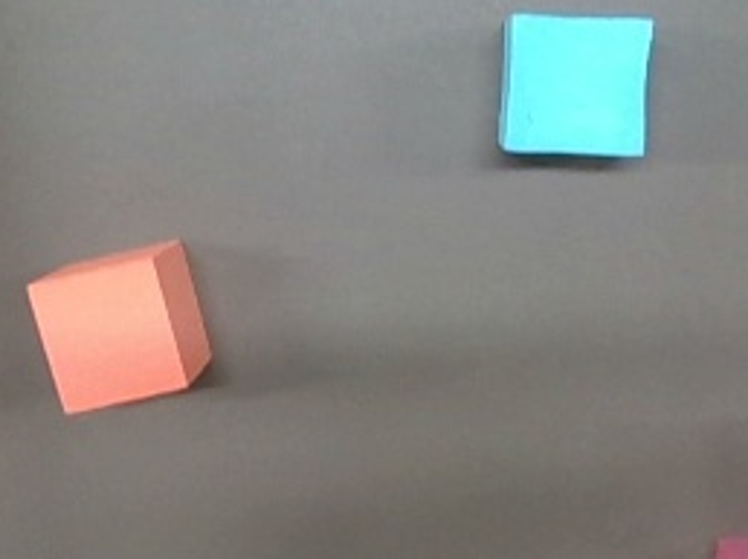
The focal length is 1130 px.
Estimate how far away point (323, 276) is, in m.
0.567
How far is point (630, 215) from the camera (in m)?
0.561
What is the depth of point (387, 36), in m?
0.538
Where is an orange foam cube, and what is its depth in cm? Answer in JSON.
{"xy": [120, 314], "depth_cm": 51.1}
